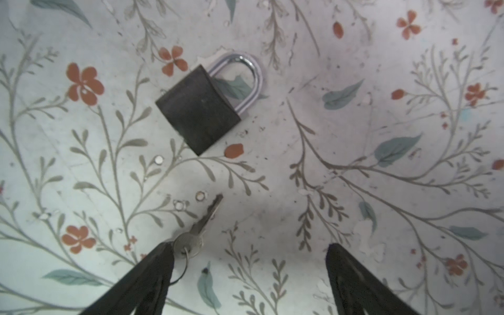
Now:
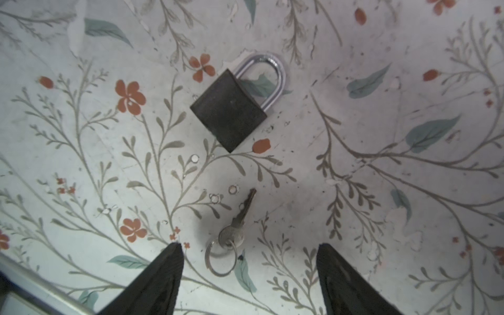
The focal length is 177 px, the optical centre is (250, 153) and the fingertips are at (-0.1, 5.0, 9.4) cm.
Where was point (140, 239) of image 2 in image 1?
[86, 250]
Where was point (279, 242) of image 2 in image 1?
[248, 254]
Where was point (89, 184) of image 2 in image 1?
[24, 183]
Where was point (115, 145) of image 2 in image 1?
[61, 138]
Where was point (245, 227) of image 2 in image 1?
[207, 235]
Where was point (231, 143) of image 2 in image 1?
[200, 146]
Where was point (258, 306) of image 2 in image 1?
out of view
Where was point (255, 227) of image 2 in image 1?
[222, 238]
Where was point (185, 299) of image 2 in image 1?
out of view
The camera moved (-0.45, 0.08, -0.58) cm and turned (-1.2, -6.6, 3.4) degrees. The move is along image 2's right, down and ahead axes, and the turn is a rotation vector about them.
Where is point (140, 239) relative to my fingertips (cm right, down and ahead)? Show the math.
Match in image 1: (86, 250)
Lens distortion: small
Corrected for the turn = (86, 250) rotated by (1.2, 6.6, -3.4) degrees = (127, 245)
Parallax in x = 127 - 140 = -13 px
Pixels from centre = 127 - 250 = -123 px
Depth = (focal length × move right - pixels from centre × move ahead) / parallax = (177 × (-0.45) - (-123) × (-0.58)) / (-13) = (-79.65 - 71.34) / (-13) = -150.99 / (-13) = 11.6 cm
Right of the camera ≈ -7.3 cm
Down from the camera ≈ 5.3 cm
Offset = (right, down, depth) - fingertips = (-7.3, 5.3, 11.6) - (-0.1, 5.0, 9.4) = (-7.2, 0.3, 2.2) cm
Would closing now pinch that exact spot? no
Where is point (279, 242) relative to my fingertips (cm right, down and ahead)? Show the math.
Match in image 1: (248, 254)
Lens distortion: small
Corrected for the turn = (248, 254) rotated by (1.2, 6.6, -3.4) degrees = (274, 249)
Parallax in y = 249 - 242 = 7 px, too small to triangulate
Depth ≈ 11.1 cm
Right of the camera ≈ 1.9 cm
Down from the camera ≈ 5.3 cm
Offset = (right, down, depth) - fingertips = (1.9, 5.3, 11.1) - (-0.1, 5.0, 9.4) = (2.0, 0.3, 1.7) cm
Would closing now pinch that exact spot? maybe
